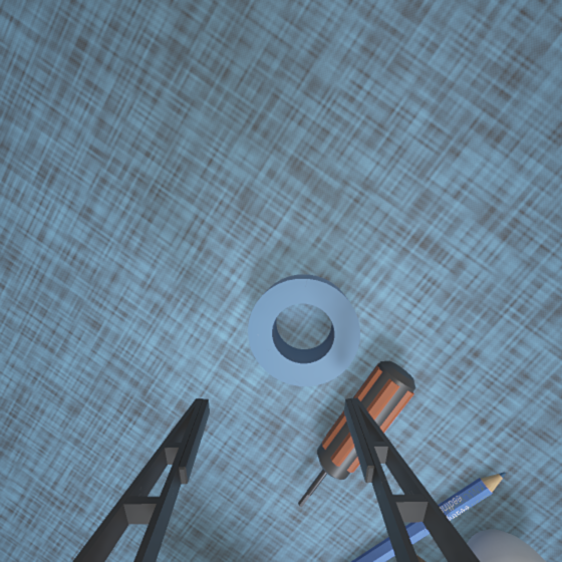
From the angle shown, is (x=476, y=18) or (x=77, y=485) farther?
(x=77, y=485)

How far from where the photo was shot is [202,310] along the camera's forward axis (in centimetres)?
16.0

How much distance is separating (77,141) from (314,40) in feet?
0.462

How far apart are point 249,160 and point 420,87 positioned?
0.303ft

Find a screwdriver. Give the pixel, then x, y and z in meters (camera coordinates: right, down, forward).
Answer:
(381, 405), at (0.051, 0.063, 0.134)

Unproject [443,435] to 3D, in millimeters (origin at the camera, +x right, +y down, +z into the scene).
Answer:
(95, 90, 156)

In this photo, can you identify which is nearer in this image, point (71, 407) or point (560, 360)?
point (560, 360)

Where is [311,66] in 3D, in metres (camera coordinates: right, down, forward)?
(0.016, -0.109, 0.135)

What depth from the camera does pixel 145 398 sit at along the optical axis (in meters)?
0.173

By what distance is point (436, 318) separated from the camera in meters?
0.147

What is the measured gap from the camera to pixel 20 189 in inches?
6.33

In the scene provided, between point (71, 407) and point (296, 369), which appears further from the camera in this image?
point (71, 407)

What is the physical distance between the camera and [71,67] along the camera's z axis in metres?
0.147

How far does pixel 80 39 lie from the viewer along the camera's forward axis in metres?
0.145

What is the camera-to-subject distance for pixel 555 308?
0.458ft

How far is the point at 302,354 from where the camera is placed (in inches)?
5.87

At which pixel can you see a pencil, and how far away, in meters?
(450, 509), 0.155 meters

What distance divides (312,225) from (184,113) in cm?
9.2

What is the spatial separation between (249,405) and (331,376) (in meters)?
0.061
